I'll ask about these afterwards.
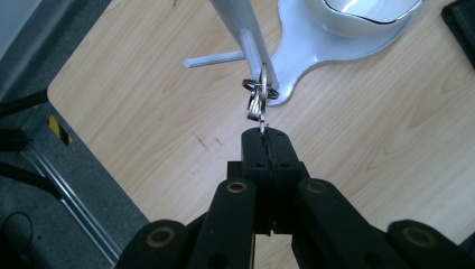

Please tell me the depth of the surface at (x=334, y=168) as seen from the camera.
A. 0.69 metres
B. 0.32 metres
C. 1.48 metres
B
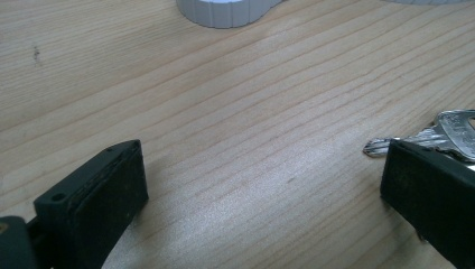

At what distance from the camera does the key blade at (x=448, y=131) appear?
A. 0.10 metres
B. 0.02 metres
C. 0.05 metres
A
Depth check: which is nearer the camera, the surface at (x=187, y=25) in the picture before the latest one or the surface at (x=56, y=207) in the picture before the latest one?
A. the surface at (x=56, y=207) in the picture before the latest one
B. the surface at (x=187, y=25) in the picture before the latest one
B
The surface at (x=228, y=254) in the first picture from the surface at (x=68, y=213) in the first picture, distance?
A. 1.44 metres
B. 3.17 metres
A
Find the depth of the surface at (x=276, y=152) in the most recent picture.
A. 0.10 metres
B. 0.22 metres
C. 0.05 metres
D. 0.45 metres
A
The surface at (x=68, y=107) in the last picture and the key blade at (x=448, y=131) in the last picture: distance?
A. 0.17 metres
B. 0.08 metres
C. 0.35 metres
A
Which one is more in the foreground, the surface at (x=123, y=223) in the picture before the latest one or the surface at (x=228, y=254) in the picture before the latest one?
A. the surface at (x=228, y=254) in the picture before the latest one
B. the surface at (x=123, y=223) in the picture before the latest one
A
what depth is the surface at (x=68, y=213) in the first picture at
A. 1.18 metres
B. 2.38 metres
A
